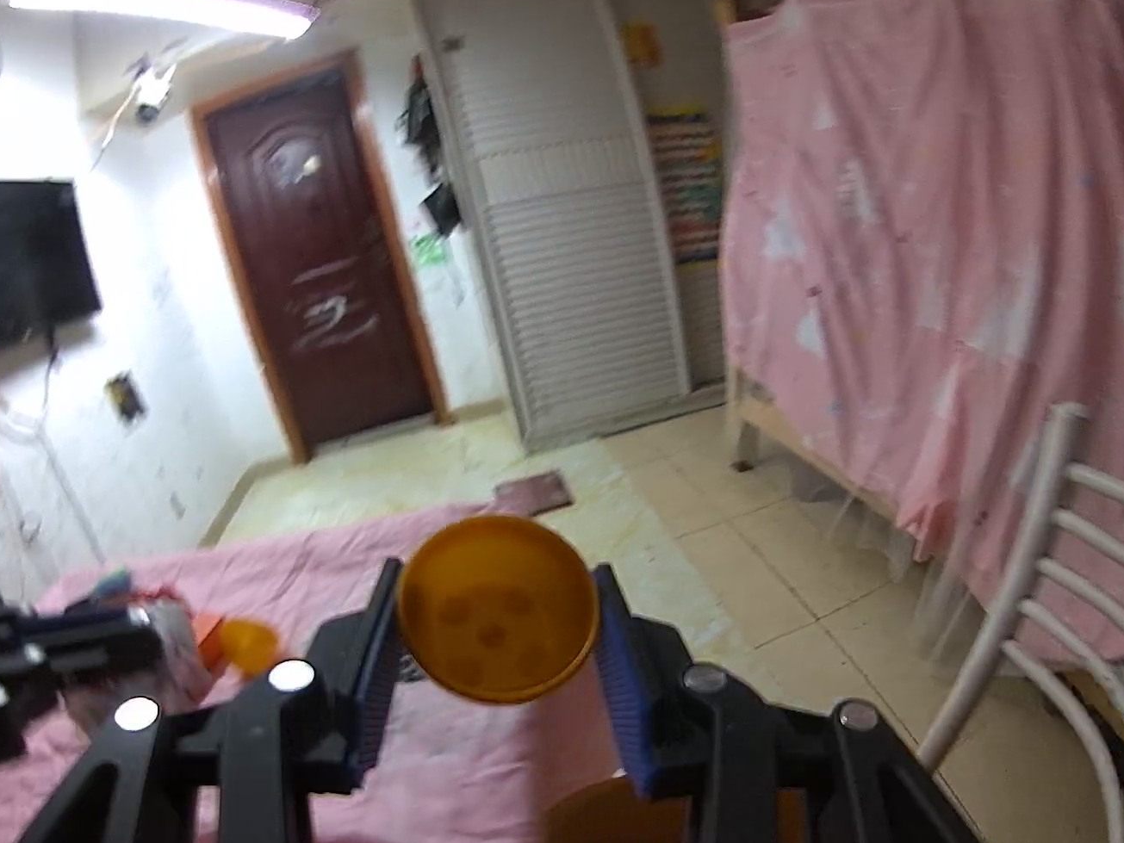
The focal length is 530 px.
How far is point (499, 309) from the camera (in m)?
1.996
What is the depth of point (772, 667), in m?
1.002
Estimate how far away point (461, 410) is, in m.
2.810
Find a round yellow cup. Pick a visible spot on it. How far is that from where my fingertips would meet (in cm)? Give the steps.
Where the fingertips would meet: pixel (501, 599), depth ≈ 12.9 cm
Round yellow cup: pixel (497, 632), depth ≈ 10.6 cm
Forward = object depth - fingertip depth = 10.6 - 12.9 = -2.3 cm
Right of the fingertips ≈ -0.1 cm
Down from the fingertips ≈ 0.1 cm
Total distance = √(forward² + right² + down²) = √((-2.3)² + (-0.1)² + 0.1²) = 2.3 cm
